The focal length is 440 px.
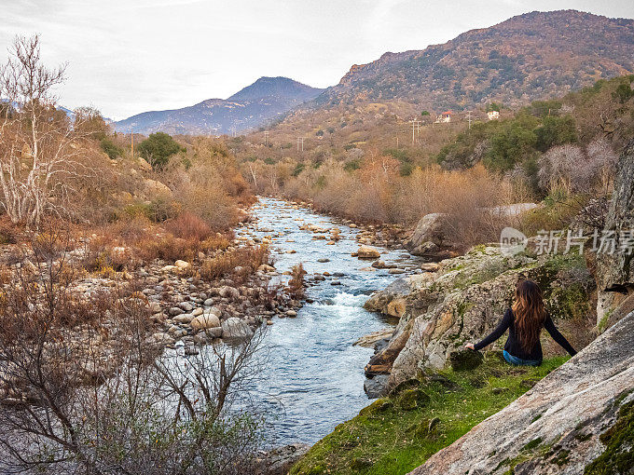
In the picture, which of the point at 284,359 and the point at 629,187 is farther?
the point at 284,359

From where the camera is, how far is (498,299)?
24.2 ft

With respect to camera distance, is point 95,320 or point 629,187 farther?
point 95,320

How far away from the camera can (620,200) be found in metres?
5.50

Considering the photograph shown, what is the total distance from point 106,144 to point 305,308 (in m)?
25.0

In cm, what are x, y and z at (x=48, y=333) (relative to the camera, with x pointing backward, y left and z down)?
(-684, 407, 146)

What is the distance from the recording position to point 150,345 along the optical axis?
693 cm

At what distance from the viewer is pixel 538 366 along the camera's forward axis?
5.19m

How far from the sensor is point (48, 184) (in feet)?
68.7

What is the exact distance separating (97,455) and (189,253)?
578 inches

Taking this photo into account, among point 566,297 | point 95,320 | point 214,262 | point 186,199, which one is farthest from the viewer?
point 186,199

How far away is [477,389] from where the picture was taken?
16.1ft

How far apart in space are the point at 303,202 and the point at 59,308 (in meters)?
41.7

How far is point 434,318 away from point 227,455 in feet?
14.6

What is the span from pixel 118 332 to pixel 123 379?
78 cm

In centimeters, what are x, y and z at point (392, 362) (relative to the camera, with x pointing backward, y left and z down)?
(-952, -164, 273)

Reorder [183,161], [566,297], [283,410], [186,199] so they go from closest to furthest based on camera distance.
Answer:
[566,297], [283,410], [186,199], [183,161]

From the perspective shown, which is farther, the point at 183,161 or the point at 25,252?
the point at 183,161

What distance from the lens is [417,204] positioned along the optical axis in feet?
89.3

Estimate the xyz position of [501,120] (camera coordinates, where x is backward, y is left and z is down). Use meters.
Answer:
(-34.71, -14.68, -9.32)

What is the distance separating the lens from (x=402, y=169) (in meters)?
35.7

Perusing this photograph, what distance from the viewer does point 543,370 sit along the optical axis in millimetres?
5055

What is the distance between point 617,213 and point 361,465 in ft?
14.5
